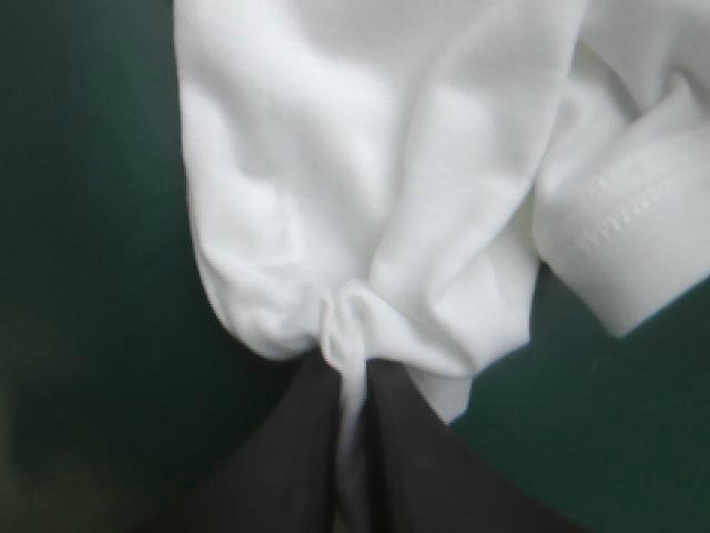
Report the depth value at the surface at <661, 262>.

About 10.4 cm

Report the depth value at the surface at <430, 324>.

About 11.6 cm

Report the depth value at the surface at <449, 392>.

About 12.0 cm

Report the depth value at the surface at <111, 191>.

About 11.6 cm

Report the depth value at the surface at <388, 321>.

About 11.5 cm

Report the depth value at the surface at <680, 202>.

About 10.5 cm

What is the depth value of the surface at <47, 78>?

About 11.3 cm

